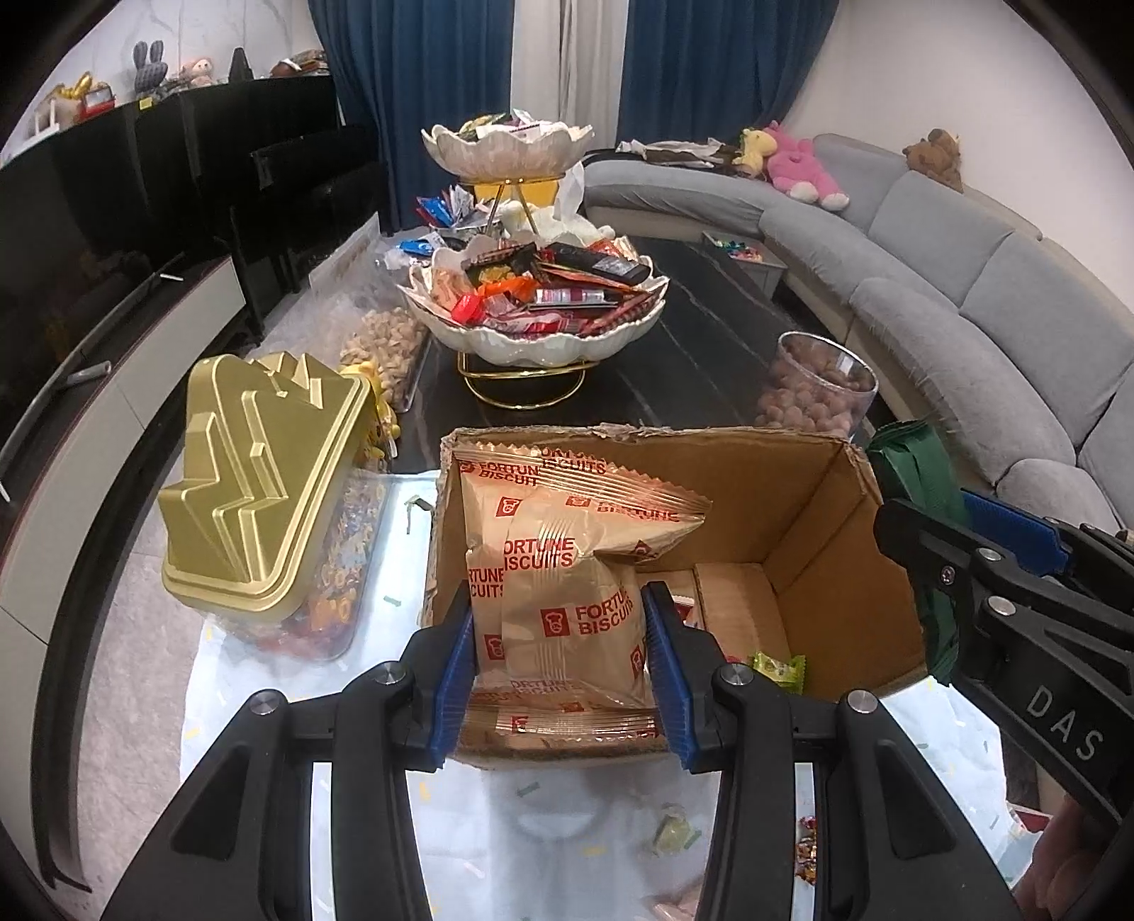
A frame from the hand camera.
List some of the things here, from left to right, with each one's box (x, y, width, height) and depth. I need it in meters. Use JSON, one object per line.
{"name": "gold plastic lid", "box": [159, 352, 216, 269], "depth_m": 0.222}
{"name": "clear plastic candy container", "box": [220, 469, 166, 191], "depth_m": 0.254}
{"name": "clear cup of nuts", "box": [339, 305, 88, 108], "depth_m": 0.503}
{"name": "cardboard box", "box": [422, 425, 504, 336], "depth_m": 0.294}
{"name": "white tiered snack bowl", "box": [422, 123, 172, 60], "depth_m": 0.341}
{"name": "green candy wrapper", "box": [751, 652, 55, 42], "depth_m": 0.255}
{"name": "clear cup of nuts", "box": [755, 332, 122, 107], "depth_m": 0.284}
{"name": "pink plush toy", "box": [764, 121, 85, 91], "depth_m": 1.522}

